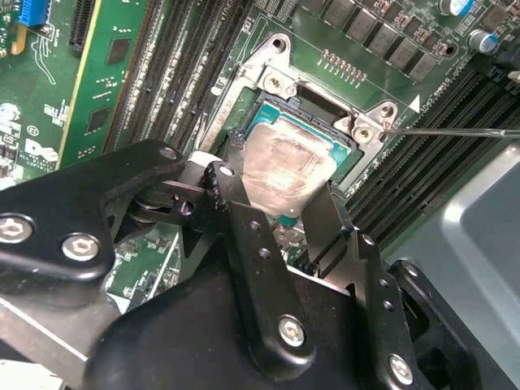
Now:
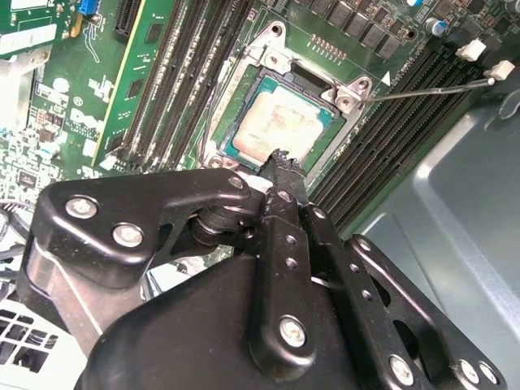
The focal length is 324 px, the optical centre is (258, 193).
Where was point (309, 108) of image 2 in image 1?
[320, 143]
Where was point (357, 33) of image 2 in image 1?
[382, 50]
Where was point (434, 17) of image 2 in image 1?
[481, 29]
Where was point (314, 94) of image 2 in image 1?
[326, 123]
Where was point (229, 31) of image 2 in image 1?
[218, 46]
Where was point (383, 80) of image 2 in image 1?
[411, 105]
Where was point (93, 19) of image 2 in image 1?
[43, 30]
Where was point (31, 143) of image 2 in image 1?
out of view
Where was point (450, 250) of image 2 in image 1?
[499, 325]
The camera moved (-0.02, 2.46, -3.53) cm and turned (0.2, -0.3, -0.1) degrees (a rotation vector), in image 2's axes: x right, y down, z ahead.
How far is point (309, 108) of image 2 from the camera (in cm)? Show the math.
In image 1: (320, 143)
Lens distortion: small
Corrected for the turn = (320, 143) rotated by (-0.2, 0.3, 0.1) degrees = (322, 144)
Shift in y = 144 − 108 = 36 px
Pixels from centre = 144 − 193 = -49 px
Depth = (focal length × move down − pixels from centre × move ahead) / shift = (324 × 2.46 − (-49) × (-3.53)) / 36 = (797.04 − 172.97) / 36 = 624.07 / 36 = 17.3 cm
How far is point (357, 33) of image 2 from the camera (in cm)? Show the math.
In image 1: (382, 50)
Lens distortion: small
Corrected for the turn = (382, 50) rotated by (-0.2, 0.3, 0.1) degrees = (384, 51)
Shift in x = 384 − 357 = 27 px
Pixels from centre = 384 − 258 = 126 px
Depth = (focal length × move right − pixels from centre × move ahead) / shift = (324 × (-0.02) − 126 × (-3.53)) / 27 = (-6.48 − (-444.78)) / 27 = 438.3 / 27 = 16.2 cm
